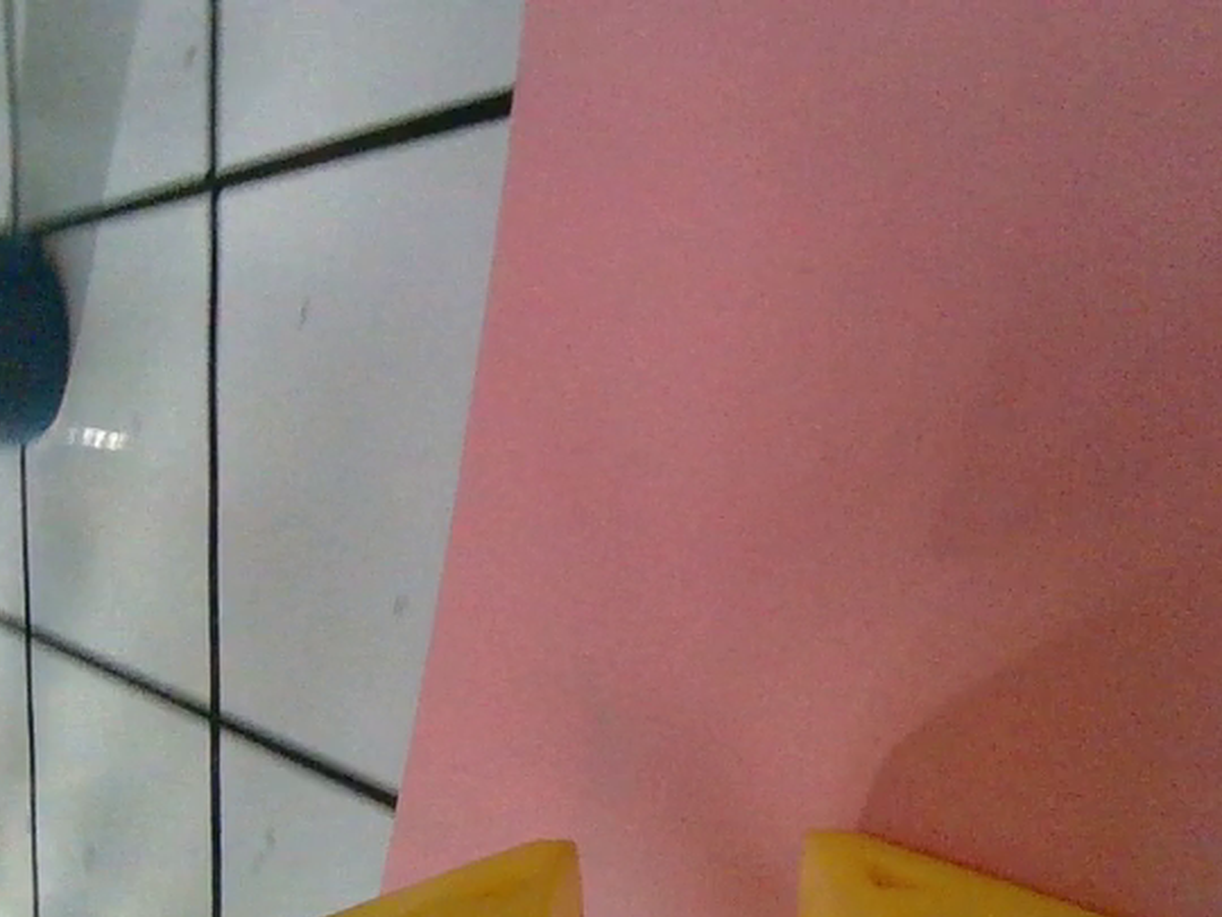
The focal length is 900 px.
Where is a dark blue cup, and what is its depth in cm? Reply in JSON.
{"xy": [7, 338], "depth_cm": 19.4}
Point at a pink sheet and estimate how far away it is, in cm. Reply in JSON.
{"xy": [928, 485], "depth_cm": 8.5}
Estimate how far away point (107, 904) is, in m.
0.212
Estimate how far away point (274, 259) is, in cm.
15.0
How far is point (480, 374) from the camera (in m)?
0.121
